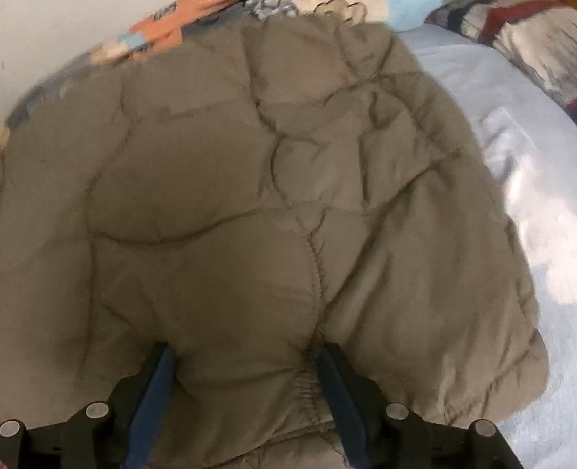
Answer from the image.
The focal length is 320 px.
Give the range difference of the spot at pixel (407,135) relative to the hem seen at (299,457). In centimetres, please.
Approx. 6.8 cm.
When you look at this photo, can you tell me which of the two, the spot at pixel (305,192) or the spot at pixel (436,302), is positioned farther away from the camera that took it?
The spot at pixel (305,192).
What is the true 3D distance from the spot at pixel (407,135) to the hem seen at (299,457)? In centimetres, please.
Approx. 16.3 cm.
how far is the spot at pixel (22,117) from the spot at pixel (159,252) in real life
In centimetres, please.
Approx. 58.7 cm.
